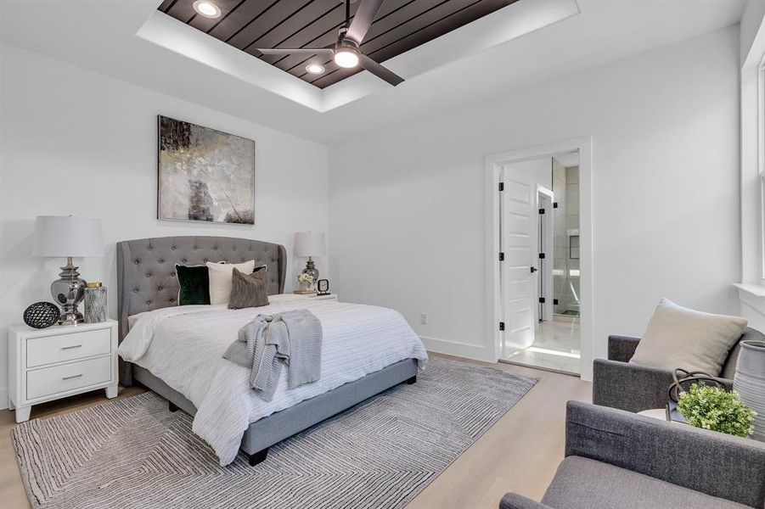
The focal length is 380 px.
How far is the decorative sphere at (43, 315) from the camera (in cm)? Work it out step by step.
Endpoints: (22, 315), (60, 315)
Actual size ≈ 26.4 cm
Size in pixels = 60 - 22 = 38 px
Distance from the camera = focal length · actual size / size in pixels = 380 · 26.4 / 38 = 264.0 cm
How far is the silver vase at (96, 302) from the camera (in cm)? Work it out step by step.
Endpoints: (96, 281), (95, 323)
Actual size ≈ 31.1 cm
Size in pixels = √((96 - 95)² + (323 - 281)²) = 42 px
Distance from the camera = focal length · actual size / size in pixels = 380 · 31.1 / 42 = 281.4 cm
